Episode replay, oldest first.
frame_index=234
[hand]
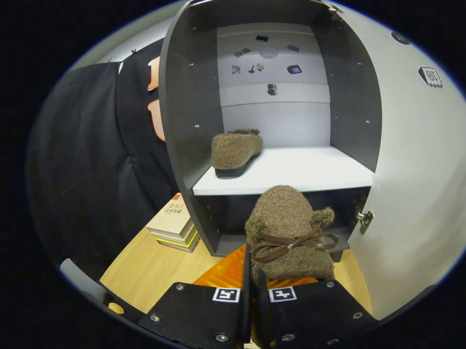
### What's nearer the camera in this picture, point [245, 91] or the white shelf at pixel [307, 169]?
white shelf at pixel [307, 169]

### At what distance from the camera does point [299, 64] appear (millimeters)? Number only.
349

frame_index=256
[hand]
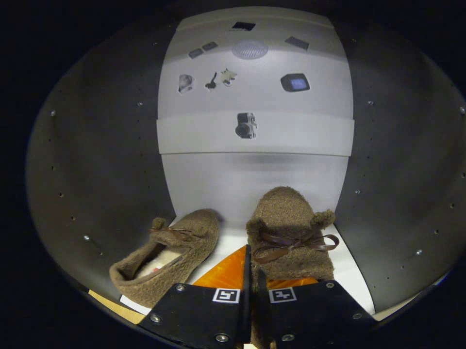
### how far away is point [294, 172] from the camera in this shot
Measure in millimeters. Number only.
240

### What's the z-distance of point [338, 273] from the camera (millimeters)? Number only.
145

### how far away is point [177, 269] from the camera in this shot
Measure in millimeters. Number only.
132

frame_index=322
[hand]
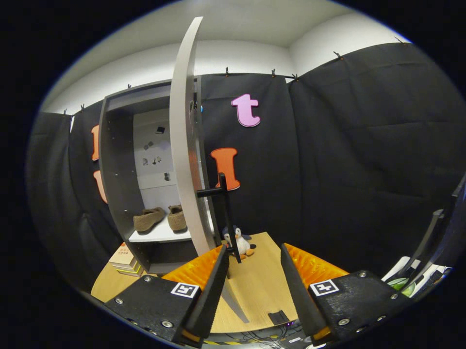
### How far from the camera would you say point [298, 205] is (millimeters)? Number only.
1004

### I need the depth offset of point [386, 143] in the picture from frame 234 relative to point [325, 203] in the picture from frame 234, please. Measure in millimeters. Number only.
-270

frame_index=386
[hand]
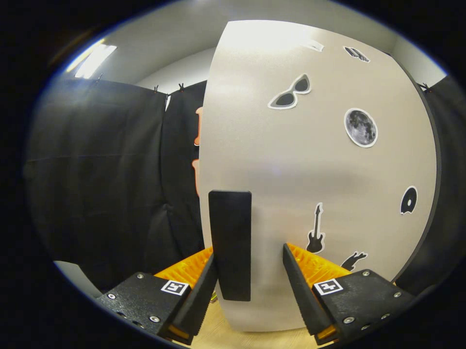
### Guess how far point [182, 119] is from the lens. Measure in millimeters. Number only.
1083

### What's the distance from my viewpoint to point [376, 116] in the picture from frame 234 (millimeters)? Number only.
176

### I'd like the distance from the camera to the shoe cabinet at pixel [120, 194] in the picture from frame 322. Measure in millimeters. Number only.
487

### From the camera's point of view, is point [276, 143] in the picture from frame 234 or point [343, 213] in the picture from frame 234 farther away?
point [276, 143] in the picture from frame 234

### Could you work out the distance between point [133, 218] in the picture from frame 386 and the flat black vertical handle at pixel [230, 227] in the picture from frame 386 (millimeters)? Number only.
1181

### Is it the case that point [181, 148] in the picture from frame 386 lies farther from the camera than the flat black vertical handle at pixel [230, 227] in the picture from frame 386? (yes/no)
Yes.

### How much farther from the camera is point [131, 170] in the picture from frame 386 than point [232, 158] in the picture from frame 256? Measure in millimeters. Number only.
742

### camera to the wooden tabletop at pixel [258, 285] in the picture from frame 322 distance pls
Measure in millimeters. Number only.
474

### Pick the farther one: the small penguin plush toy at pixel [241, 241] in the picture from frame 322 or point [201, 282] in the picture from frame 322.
small penguin plush toy at pixel [241, 241] in the picture from frame 322

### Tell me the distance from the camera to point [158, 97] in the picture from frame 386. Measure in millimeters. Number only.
1113

